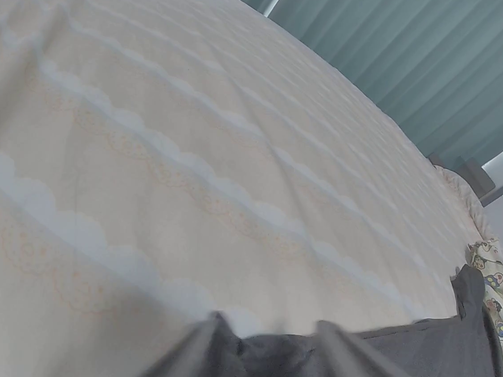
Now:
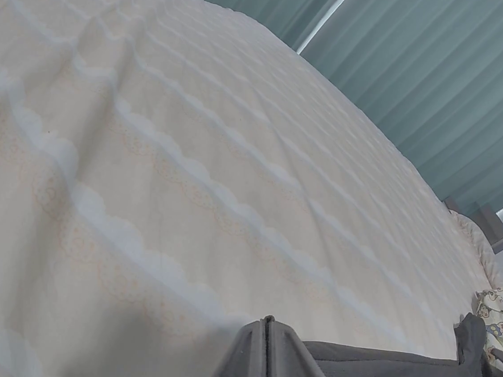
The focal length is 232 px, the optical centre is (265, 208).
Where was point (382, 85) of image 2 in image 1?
[355, 43]
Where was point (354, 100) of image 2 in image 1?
[327, 60]
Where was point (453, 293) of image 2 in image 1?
[446, 246]
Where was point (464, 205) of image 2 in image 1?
[449, 160]
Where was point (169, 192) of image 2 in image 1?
[91, 144]
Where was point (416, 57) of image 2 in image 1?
[388, 12]
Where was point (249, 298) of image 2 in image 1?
[194, 260]
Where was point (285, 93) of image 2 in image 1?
[246, 48]
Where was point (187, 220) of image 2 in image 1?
[112, 173]
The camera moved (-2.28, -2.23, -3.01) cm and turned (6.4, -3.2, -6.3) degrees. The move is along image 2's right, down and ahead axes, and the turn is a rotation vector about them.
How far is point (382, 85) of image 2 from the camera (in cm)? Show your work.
In image 1: (355, 43)
Lens distortion: too large to triangulate
Depth by eye ≈ 122.4 cm
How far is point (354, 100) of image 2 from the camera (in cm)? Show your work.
In image 1: (327, 60)
Lens distortion: too large to triangulate
Depth by eye ≈ 133.7 cm
